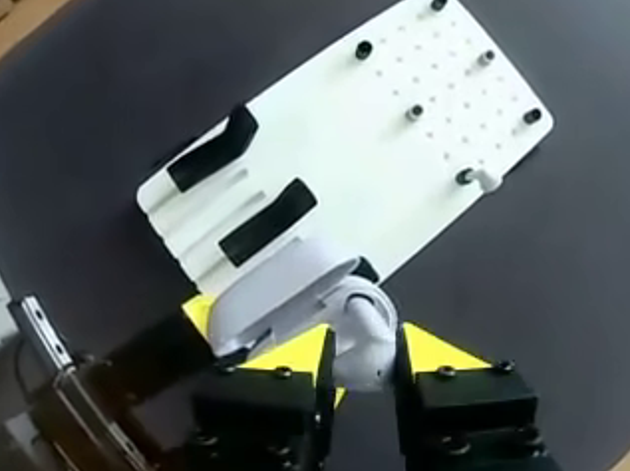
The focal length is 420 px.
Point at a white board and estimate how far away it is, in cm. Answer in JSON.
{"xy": [378, 167], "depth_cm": 29.9}
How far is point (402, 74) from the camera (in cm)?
31.3
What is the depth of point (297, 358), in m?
0.093
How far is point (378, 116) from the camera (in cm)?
30.5
